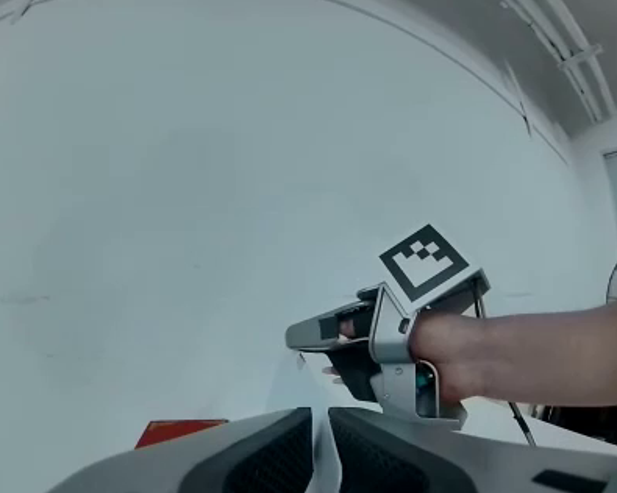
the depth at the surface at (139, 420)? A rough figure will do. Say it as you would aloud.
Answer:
thirteen inches
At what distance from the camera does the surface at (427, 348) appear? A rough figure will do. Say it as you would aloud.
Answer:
six inches
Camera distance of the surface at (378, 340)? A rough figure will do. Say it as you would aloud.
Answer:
six inches
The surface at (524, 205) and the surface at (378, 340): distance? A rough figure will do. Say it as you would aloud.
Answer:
forty-nine inches
